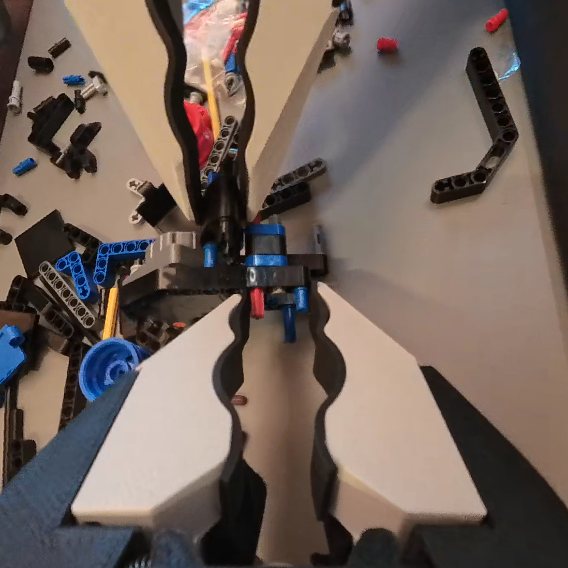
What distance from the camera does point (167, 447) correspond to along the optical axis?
7.0cm

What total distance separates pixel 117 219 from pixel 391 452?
20.6 centimetres

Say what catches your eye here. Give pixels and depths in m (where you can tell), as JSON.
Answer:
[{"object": "bent black beam", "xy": [493, 126], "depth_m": 0.184}, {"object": "small Lego assembly", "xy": [266, 275], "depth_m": 0.138}, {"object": "blue wheel hub", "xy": [108, 367]}]

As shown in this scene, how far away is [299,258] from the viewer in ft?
0.514

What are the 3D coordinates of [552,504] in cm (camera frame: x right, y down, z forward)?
(4.4, 3.7, 6.1)

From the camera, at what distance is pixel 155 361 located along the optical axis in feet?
0.307

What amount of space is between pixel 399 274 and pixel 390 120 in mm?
83

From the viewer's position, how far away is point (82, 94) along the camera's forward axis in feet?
0.875

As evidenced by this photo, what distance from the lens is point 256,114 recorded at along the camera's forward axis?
0.116 m

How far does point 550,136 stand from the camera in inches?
6.76

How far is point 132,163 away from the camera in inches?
9.42

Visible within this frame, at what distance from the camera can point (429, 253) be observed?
174 millimetres

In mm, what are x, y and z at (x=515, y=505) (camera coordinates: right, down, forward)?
(38, 37, 60)
